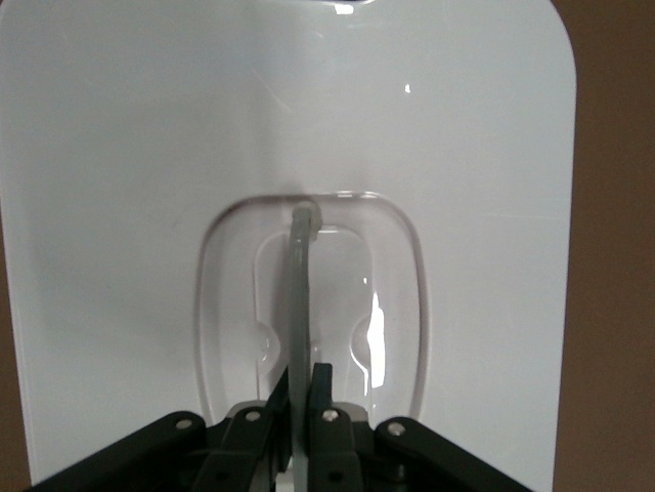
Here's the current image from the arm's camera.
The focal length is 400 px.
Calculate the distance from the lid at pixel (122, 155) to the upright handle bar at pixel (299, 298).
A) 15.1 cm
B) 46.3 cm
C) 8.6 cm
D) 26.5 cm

C)

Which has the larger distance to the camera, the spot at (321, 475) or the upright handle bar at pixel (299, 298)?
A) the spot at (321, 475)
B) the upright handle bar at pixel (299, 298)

B)

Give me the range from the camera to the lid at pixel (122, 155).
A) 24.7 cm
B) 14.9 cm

B)

